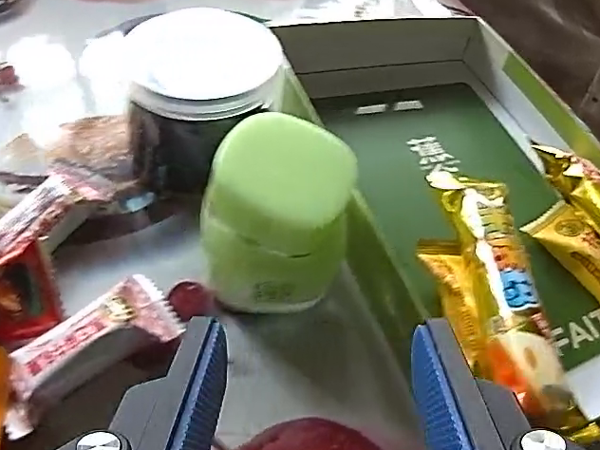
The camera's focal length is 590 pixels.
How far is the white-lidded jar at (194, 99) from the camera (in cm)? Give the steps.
Actual span ≈ 6.4 cm
Endpoints: (129, 106), (279, 92)
Span in the image = √((279 − 129)² + (106 − 92)²) = 151 px
Depth = focal length × actual span ÷ span in the image = 590 × 6.4 ÷ 151 = 25.0 cm
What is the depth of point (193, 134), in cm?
24.3
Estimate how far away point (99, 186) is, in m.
0.25
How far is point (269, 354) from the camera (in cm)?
22.0
